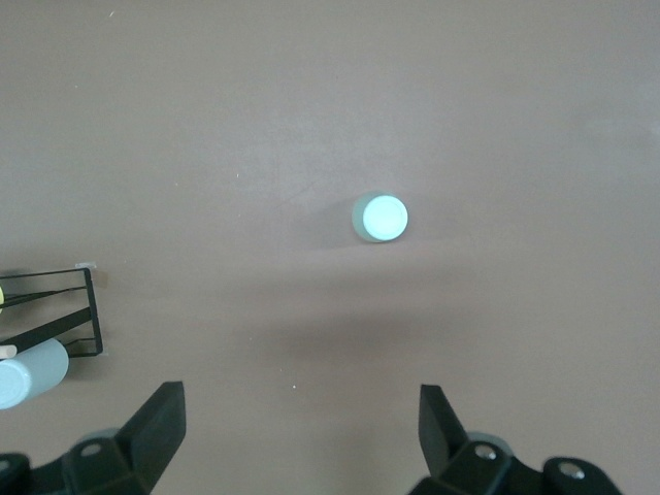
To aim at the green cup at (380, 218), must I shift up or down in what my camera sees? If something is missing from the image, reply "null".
Up, in the camera frame.
